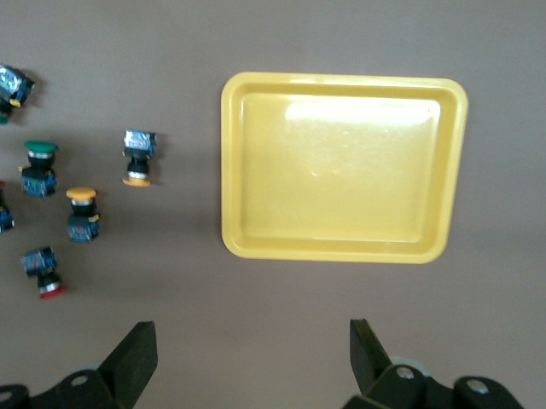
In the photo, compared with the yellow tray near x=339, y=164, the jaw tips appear lower.
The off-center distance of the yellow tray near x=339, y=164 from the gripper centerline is 4.3 inches right.
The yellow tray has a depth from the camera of 19.3 inches.
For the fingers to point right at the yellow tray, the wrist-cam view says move up.
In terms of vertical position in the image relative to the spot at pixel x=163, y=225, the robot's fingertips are further down.
